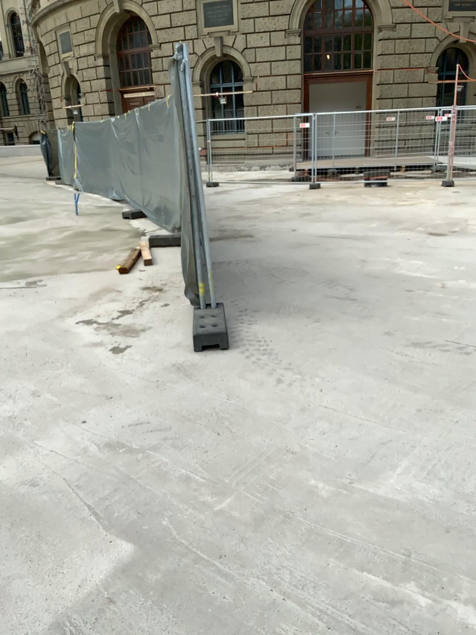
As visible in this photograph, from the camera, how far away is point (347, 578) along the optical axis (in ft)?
5.89

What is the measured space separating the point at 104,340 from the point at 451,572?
283 cm

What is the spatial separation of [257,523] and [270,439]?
0.61 m

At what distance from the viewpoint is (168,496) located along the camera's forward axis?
224 centimetres

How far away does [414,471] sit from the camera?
2.34m

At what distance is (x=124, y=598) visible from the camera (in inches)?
68.9

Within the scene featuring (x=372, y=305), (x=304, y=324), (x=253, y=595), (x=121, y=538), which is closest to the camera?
(x=253, y=595)

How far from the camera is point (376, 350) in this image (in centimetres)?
362

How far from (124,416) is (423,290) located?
3.14 meters

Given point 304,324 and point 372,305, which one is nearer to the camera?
point 304,324

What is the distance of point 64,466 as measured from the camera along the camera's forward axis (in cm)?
245

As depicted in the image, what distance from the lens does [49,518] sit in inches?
83.8

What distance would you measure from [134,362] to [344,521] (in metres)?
1.91

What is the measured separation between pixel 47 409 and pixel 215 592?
5.30 feet

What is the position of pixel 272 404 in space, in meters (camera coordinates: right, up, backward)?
(0.19, -0.50, -2.96)

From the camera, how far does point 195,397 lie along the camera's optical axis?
10.1ft

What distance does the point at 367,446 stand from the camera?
8.33 ft

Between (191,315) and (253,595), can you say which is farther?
(191,315)

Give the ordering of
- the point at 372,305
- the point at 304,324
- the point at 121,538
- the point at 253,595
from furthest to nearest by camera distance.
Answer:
1. the point at 372,305
2. the point at 304,324
3. the point at 121,538
4. the point at 253,595

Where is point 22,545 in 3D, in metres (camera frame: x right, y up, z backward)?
(-0.81, -0.86, -1.99)

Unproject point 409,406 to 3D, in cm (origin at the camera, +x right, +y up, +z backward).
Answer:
(92, -49, -288)

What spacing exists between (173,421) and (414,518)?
129cm

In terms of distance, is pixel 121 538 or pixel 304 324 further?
pixel 304 324
